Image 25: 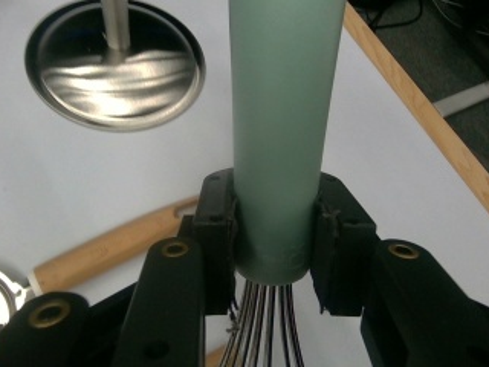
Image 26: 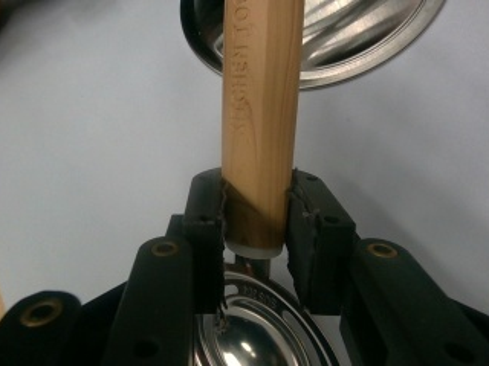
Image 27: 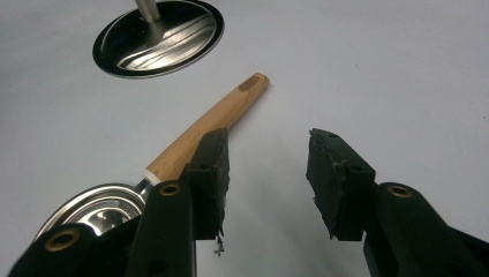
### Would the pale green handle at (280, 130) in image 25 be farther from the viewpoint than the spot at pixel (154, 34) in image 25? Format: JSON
{"answer": false}

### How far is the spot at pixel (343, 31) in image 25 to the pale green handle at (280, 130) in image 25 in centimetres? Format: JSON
{"answer_cm": 36.3}

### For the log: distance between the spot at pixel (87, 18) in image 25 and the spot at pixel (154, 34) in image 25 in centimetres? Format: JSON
{"answer_cm": 5.9}

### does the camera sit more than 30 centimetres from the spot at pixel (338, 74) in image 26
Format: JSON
{"answer": false}

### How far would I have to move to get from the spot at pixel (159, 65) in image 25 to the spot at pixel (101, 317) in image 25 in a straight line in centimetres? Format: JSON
{"answer_cm": 26.4}

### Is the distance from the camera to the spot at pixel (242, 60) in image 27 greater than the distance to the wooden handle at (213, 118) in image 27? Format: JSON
{"answer": true}

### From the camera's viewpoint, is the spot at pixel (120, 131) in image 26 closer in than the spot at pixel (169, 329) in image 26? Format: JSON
{"answer": false}

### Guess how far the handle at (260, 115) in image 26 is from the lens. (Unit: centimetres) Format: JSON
{"answer_cm": 8.9}

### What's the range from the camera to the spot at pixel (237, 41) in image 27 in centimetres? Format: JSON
{"answer_cm": 25.9}

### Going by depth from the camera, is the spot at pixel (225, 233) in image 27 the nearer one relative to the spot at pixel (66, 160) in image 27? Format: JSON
{"answer": true}

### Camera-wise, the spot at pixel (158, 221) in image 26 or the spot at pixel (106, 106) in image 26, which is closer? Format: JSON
{"answer": "spot at pixel (158, 221) in image 26"}

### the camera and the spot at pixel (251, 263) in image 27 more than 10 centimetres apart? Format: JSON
{"answer": true}

